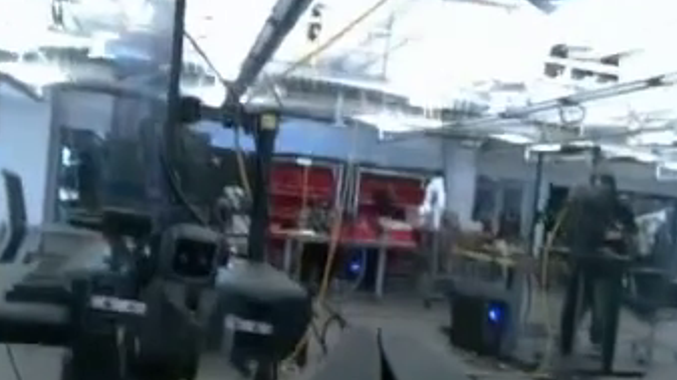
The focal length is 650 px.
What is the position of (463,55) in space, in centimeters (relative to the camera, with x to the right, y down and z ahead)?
(89.6, -96.6, 487.9)

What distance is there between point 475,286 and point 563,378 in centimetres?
88.2

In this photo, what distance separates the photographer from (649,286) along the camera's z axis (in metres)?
4.86

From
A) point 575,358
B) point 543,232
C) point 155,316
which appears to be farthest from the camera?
point 543,232

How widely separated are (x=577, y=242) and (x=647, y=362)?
1.05m

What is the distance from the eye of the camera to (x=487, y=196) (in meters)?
4.87

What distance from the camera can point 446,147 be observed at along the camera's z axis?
4866 millimetres

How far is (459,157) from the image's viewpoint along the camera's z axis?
4.87m

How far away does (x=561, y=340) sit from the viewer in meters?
4.53

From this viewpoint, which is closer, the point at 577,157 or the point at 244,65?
the point at 244,65

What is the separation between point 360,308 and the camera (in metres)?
4.71

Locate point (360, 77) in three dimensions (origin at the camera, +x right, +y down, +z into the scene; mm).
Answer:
(151, -801, 4800)

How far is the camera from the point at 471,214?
190.86 inches

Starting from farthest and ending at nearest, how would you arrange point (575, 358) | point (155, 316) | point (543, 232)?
point (543, 232)
point (575, 358)
point (155, 316)

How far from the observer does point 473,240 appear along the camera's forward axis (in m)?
4.83

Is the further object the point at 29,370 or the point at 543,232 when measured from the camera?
the point at 543,232

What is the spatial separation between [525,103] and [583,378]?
2.01m

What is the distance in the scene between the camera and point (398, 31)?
482.6cm

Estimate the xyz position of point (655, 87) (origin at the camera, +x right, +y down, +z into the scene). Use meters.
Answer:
(2.343, -0.748, 5.012)

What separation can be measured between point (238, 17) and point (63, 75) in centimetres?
121.4

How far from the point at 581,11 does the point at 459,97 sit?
997 millimetres

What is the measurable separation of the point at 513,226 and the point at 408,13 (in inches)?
67.80
